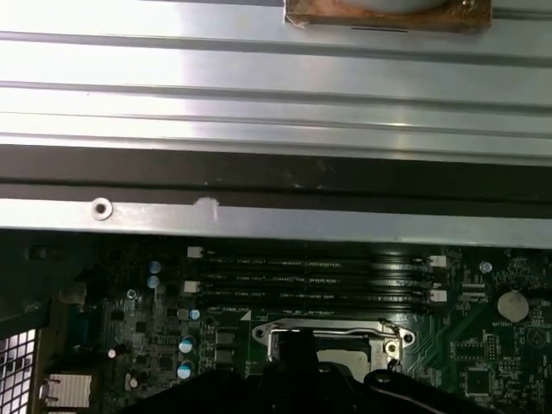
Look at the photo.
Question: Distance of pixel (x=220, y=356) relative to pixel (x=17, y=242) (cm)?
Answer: approximately 12.9cm

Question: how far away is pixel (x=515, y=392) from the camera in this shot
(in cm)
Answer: approximately 21.4cm

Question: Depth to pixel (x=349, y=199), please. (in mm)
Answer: approximately 75mm

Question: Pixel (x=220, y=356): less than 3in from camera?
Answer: no

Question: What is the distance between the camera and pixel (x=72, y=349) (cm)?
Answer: approximately 20.2cm

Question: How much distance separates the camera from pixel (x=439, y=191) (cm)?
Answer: approximately 7.4cm

